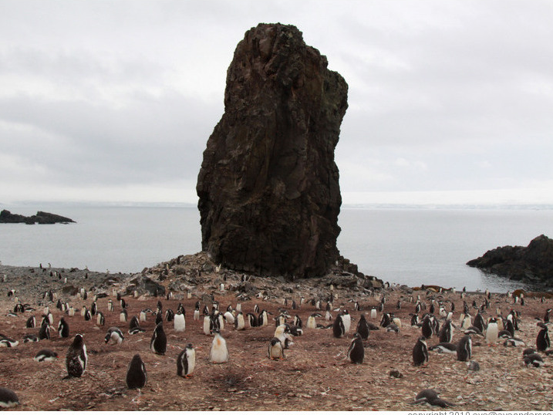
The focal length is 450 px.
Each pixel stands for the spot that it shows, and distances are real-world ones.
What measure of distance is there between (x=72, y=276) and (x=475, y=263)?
55581mm

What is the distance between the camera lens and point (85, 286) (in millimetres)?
38190

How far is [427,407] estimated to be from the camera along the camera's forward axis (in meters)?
8.03

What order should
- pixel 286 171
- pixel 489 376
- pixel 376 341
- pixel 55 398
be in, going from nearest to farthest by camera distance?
pixel 55 398
pixel 489 376
pixel 376 341
pixel 286 171

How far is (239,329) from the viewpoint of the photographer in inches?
621

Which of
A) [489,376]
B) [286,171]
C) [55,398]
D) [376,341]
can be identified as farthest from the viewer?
[286,171]

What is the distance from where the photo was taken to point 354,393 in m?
8.86

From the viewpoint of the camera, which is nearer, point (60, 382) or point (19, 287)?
point (60, 382)

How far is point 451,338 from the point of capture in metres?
13.6

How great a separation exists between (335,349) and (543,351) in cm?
567

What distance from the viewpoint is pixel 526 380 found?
9788 millimetres

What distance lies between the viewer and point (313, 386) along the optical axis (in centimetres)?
925

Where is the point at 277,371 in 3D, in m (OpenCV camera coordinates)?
(0.02, 3.73, 10.19)

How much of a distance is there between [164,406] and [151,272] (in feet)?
74.0

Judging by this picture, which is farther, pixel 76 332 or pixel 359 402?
pixel 76 332

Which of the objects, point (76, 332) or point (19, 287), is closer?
point (76, 332)

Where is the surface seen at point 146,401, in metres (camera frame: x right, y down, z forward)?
(-2.36, 3.53, 8.10)

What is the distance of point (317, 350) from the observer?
40.7 feet

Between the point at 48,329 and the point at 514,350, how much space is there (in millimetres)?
14217

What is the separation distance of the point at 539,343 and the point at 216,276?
19156 millimetres

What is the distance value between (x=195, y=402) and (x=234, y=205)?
22311 millimetres

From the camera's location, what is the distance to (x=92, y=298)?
26.9 m

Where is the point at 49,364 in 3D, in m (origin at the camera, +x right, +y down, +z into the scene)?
(-5.30, 3.67, 10.36)
